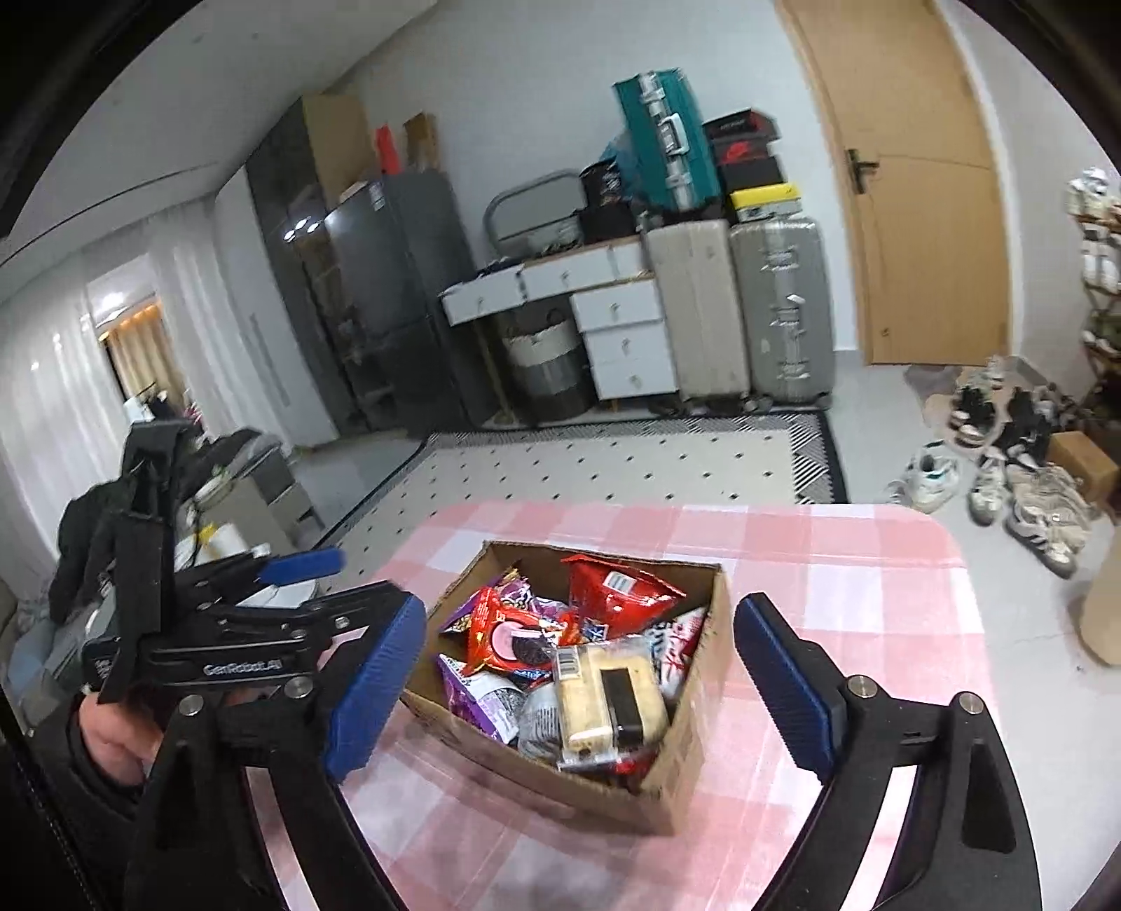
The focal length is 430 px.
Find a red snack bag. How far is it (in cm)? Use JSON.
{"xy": [616, 599], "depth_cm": 31.3}
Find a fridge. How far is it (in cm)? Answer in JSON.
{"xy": [399, 238], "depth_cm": 198.4}
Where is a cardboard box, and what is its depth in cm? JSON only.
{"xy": [659, 808], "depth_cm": 18.0}
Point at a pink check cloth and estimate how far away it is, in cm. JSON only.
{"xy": [874, 583], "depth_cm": 36.2}
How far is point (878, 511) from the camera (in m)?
0.44
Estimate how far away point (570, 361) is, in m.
2.34
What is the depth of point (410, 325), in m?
2.33
